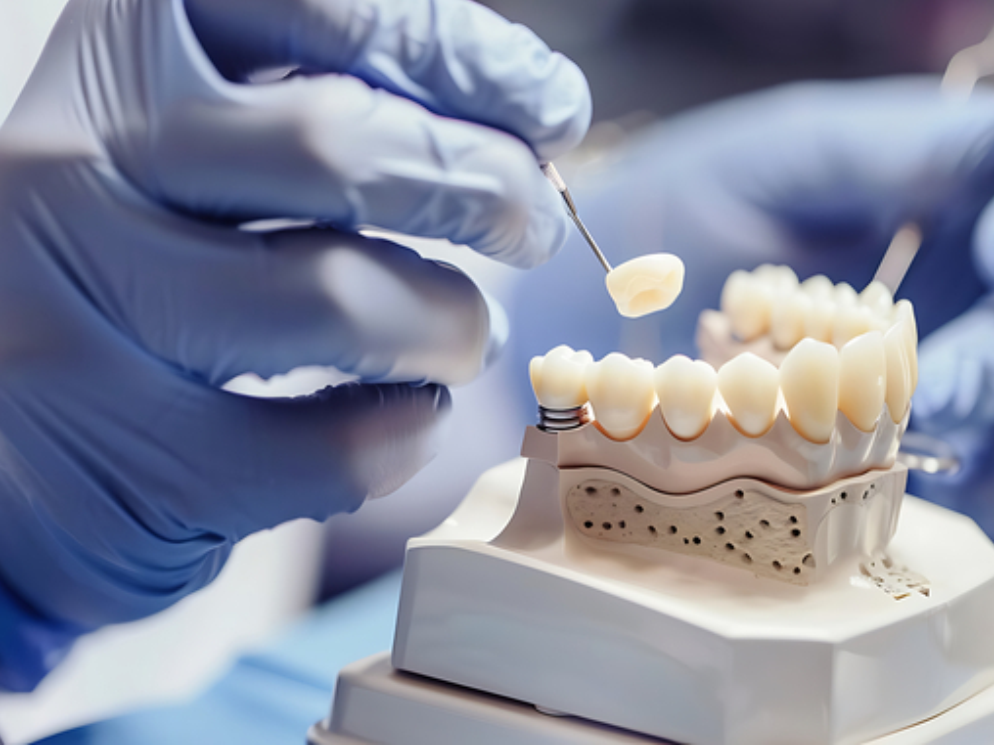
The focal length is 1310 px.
checking depth order, the row of teeth near (742,384) or the metal dental probe near (957,83) nearer the camera? Tell me briefly. Answer: The closer one is the row of teeth.
Looking at this photo, what's the depth of the blue nitrile glove near (842,225) (inches)? Tell me briefly. Answer: Its depth is about 12.0 inches.
Tell me if the dental model near (742,427) is beyond 15 inches from the camera. Answer: No
Estimate the camera's range to the point at (754,302). (in inches) Tell me briefly. Answer: Close to 8.6 inches.
Measure how far the point at (253,352) and the metal dental probe near (957,83) are from each other. (in inches) Tell me briefly. Answer: About 7.5 inches apart.
Tell me the distance from the viewpoint to the point at (243,306). (in inches) Tell me briefly. Answer: The point at (243,306) sits about 6.4 inches away.
If you measured straight from the row of teeth near (742,384) to the dental model near (742,427) with a ruler, what would you get (inches)? Tell me briefly. Answer: Close to 0.2 inches.
What's the length of the vector from the point at (754,302) to the blue nitrile glove near (842,225) (inches)? Tell me briefly. Answer: Looks like 3.8 inches.
